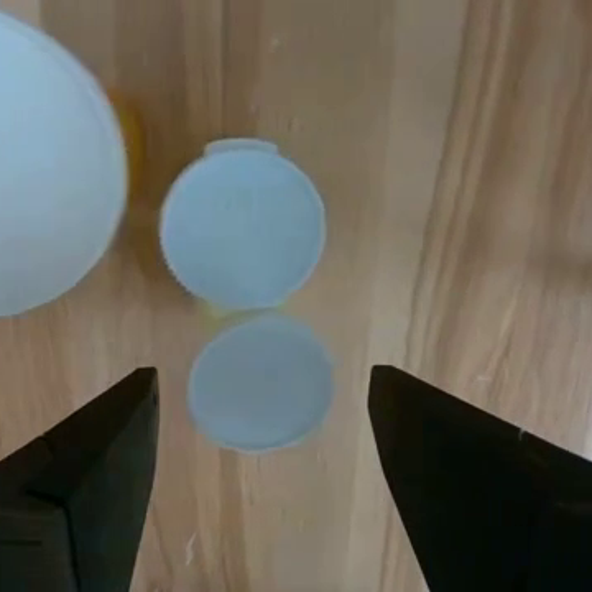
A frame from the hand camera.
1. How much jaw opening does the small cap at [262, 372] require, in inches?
Around 1.0 in.
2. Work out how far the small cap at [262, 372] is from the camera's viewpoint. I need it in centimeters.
Around 9.3 cm.
